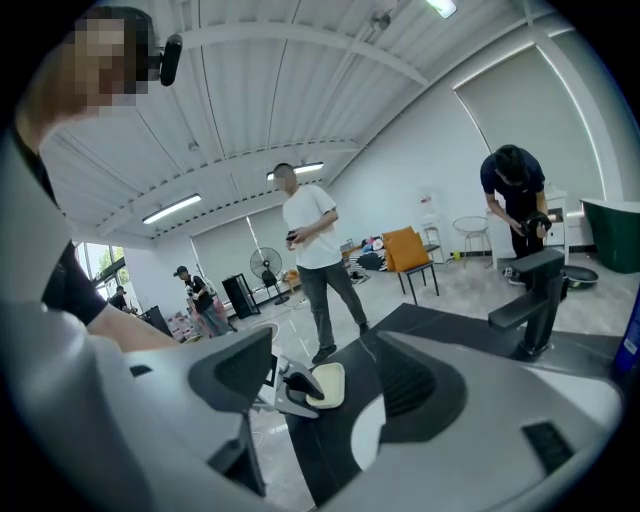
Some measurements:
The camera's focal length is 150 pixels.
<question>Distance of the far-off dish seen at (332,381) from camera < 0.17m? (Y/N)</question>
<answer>N</answer>
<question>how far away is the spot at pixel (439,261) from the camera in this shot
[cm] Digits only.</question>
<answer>226.6</answer>
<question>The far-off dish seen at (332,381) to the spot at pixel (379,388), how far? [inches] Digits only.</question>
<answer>4.2</answer>
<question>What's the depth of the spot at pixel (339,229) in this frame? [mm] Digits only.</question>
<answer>4843</answer>
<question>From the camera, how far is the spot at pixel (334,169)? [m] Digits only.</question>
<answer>4.033</answer>
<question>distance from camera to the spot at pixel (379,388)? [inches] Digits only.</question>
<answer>9.7</answer>
